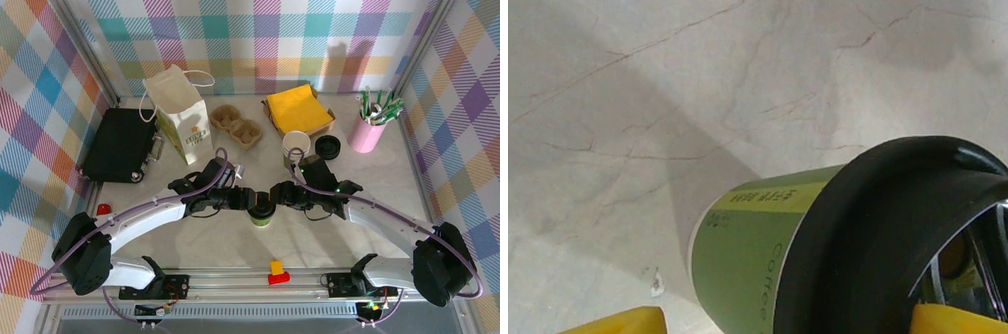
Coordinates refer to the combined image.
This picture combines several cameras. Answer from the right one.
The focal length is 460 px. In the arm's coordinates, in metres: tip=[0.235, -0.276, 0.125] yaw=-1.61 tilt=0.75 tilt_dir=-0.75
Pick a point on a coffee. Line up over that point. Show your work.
Coffee: at (749, 267)
Where the gripper would land: (786, 331)
Offset right in the picture ≈ 0.011 m, ignoring height (the point only appears left of the landing spot because of the viewpoint)
Offset up in the picture ≈ 0.007 m
Picture right, in the arm's axes = (cos(yaw), sin(yaw)) = (cos(-1.61), sin(-1.61)) = (-0.039, -0.999)
Picture up, in the arm's axes = (-sin(yaw), cos(yaw)) = (0.999, -0.039)
Move = offset right · picture right + offset up · picture up = 0.011 · (-0.039, -0.999) + 0.007 · (0.999, -0.039) = (0.007, -0.011) m
New position = tip + move = (0.235, -0.276) + (0.007, -0.011) = (0.242, -0.287) m
Length of the move = √(0.007² + (-0.011)²) = 0.013 m
Already lined up (within 0.02 m)? 0.013 < 0.02, so yes
